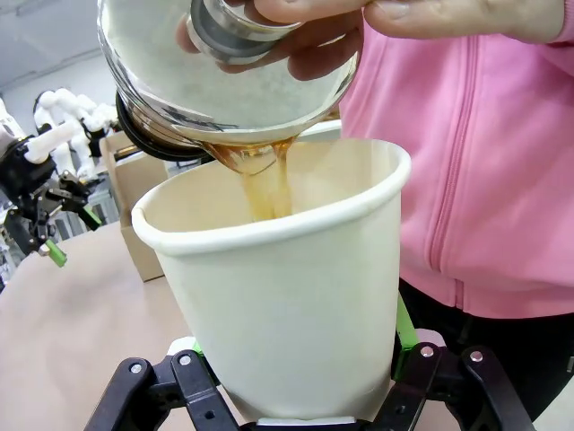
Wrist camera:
(1) Estimate the distance from the camera to the spot at pixel 67,83. Reply in plain English.
Solution: Approximately 463.5 cm.
(2) The spot at pixel 128,349 or the spot at pixel 93,68: which one is nearer the camera? Reply in plain English.
Solution: The spot at pixel 128,349, by the look of it.
(3) Work out how far the spot at pixel 128,349 is from the spot at pixel 23,114. Reply in plain English.
Solution: roughly 649.4 cm
